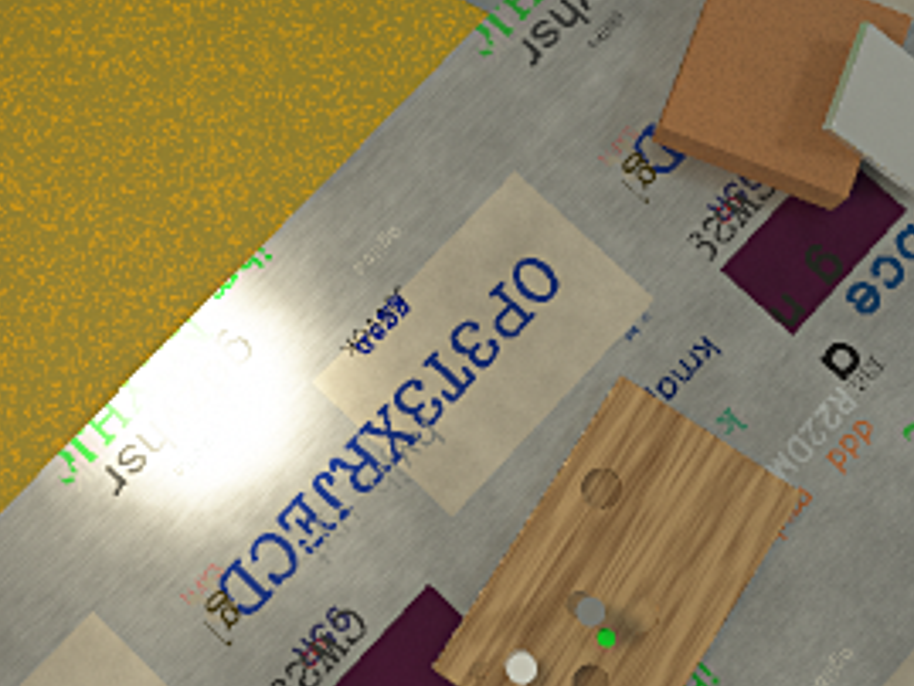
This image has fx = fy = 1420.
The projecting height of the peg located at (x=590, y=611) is 0.049 m.
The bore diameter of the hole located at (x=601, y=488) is 0.020 m.
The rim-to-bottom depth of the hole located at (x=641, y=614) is 0.003 m.
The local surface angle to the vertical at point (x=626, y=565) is 90°.
